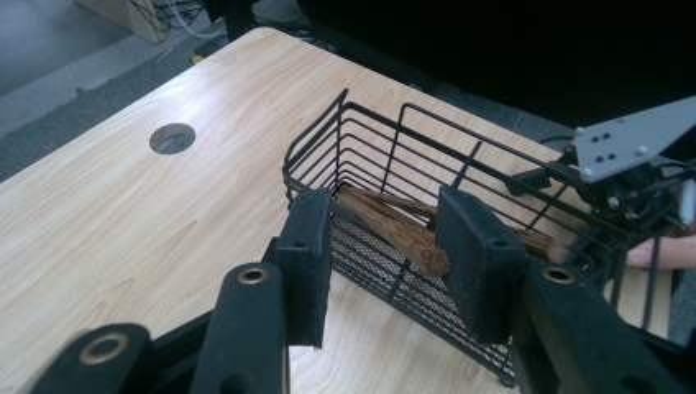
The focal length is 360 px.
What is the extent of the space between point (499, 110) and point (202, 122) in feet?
4.110

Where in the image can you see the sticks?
(394,225)

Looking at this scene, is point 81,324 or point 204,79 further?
point 204,79

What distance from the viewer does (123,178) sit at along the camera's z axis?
0.373 m

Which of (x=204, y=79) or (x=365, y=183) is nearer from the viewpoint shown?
(x=365, y=183)

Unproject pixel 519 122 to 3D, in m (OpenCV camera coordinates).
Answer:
(0.653, -0.285, 1.356)

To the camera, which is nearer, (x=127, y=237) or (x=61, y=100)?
(x=127, y=237)

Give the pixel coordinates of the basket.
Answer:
(361,242)

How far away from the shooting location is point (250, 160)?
39.8 centimetres

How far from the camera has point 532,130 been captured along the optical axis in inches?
52.46

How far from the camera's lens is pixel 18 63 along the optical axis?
4.601 ft

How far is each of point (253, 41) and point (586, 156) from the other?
464 mm

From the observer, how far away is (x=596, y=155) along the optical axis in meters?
0.263

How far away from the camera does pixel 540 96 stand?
1135 mm

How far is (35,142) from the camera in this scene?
1172mm

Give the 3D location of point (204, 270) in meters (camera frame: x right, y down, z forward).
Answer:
(-0.130, 0.066, 0.320)

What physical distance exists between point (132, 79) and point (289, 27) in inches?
26.61

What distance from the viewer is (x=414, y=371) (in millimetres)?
282

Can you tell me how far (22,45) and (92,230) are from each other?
1.727m
